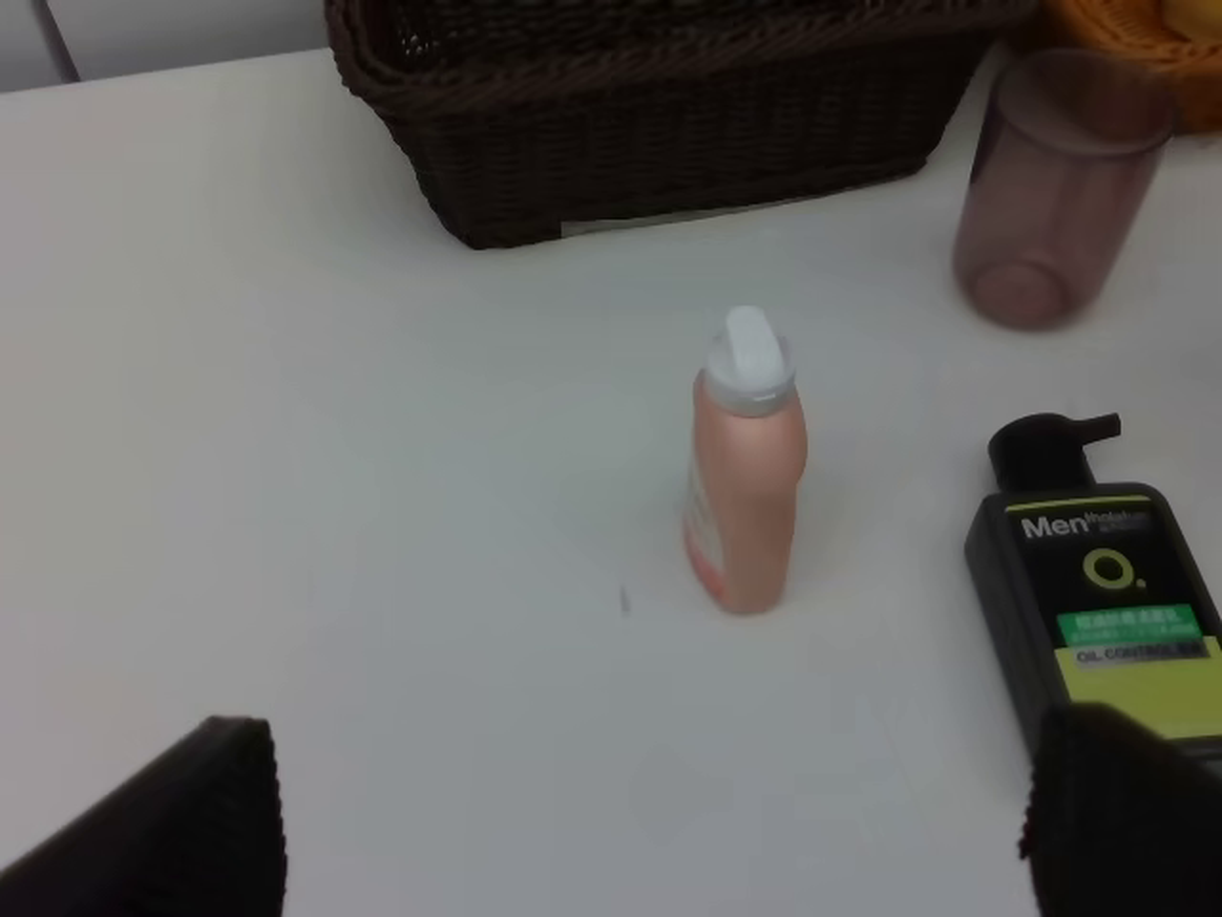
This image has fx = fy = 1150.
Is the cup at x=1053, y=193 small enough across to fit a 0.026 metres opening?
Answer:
no
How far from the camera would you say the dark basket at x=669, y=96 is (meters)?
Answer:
About 0.474 metres from the camera.
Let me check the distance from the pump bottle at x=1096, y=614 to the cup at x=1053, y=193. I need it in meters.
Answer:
approx 0.161 metres
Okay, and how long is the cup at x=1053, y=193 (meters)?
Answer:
Around 0.111 metres, longest side.
